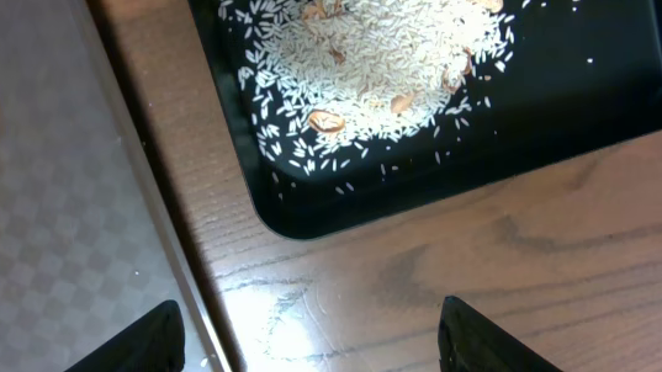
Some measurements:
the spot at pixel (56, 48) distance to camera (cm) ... 20.7
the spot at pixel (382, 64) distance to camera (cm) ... 22.3
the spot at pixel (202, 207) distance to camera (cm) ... 22.9
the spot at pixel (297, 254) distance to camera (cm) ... 24.0
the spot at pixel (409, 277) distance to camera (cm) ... 25.0
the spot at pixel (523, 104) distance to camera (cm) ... 24.4
